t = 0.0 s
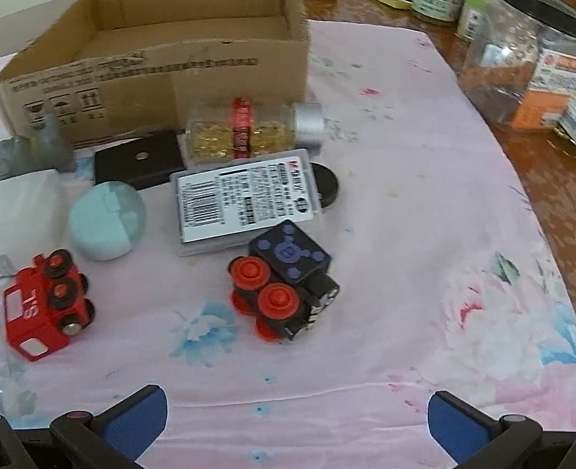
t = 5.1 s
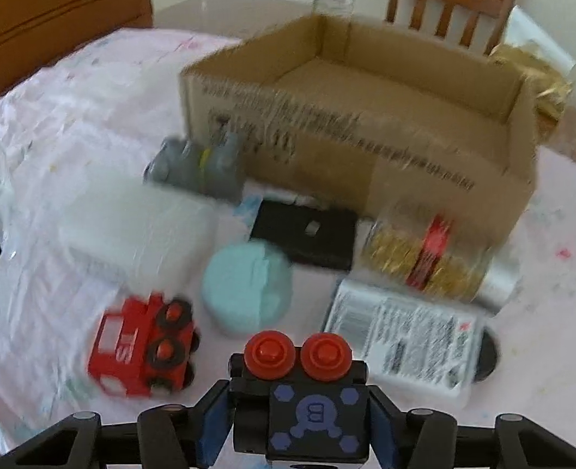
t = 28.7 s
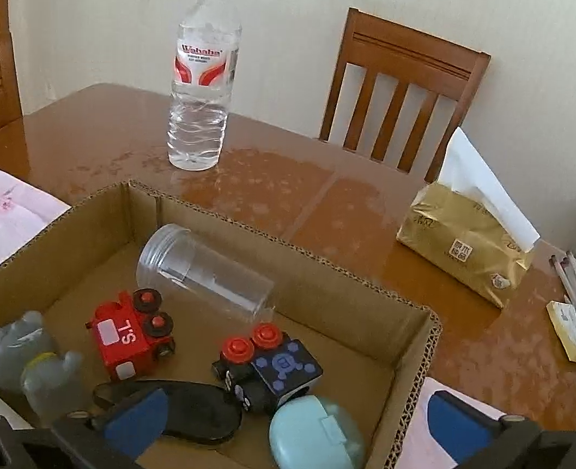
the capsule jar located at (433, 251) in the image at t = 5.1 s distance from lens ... 21.9 cm
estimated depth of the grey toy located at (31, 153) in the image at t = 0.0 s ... 25.7 cm
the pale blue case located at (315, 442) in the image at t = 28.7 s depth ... 19.5 cm
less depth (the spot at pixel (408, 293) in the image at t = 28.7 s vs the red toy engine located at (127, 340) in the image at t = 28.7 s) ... the red toy engine located at (127, 340) in the image at t = 28.7 s
